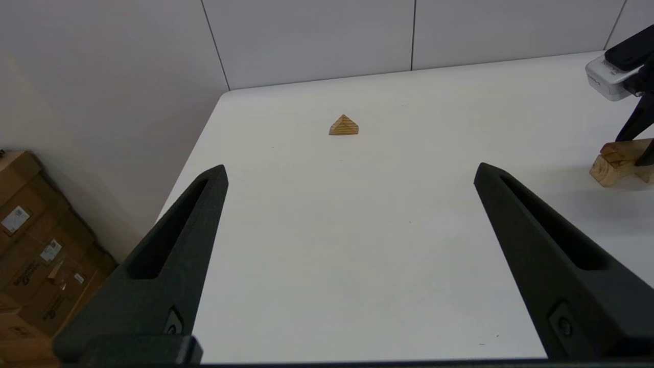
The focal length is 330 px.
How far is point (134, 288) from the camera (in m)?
0.070
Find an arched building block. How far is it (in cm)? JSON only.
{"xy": [605, 173], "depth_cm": 38.5}
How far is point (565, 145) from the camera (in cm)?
46.6
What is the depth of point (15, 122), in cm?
83.3
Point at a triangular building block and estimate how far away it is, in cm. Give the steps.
Position in the image: (344, 126)
Edges: (332, 124), (357, 124)
Apparent size = 357 - 332 = 25 px
True size ≈ 4.1 cm
Distance from the camera = focal length · true size / apparent size = 330 · 4.1 / 25 = 54.1 cm
